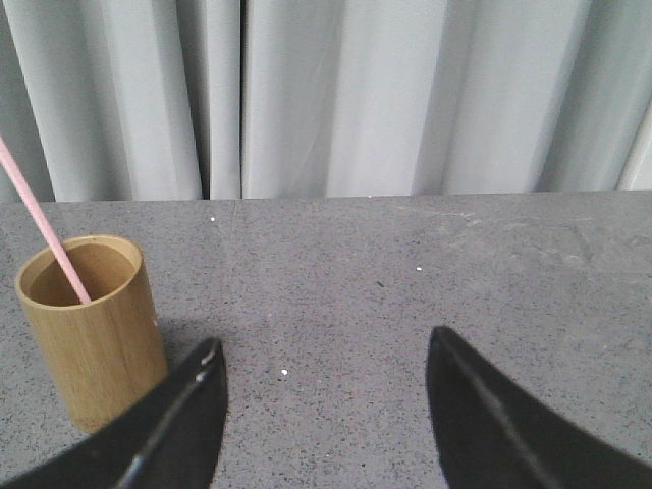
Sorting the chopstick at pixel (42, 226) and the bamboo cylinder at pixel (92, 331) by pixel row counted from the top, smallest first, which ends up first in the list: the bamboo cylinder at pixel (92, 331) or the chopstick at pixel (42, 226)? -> the chopstick
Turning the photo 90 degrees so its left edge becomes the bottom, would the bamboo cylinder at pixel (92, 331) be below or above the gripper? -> below
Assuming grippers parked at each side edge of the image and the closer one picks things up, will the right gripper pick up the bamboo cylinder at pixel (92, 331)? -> no
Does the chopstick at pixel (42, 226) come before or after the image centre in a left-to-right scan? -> before
